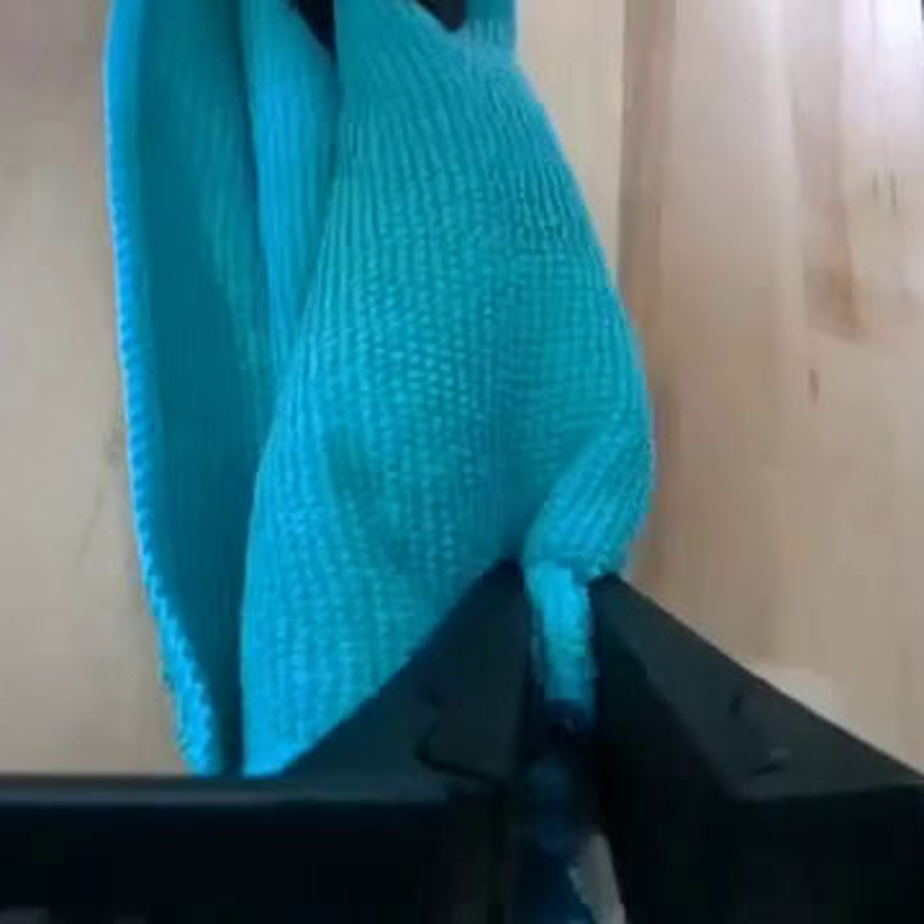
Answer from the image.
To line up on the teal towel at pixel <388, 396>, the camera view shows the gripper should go up.
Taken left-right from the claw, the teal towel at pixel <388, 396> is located 2 centimetres to the left.
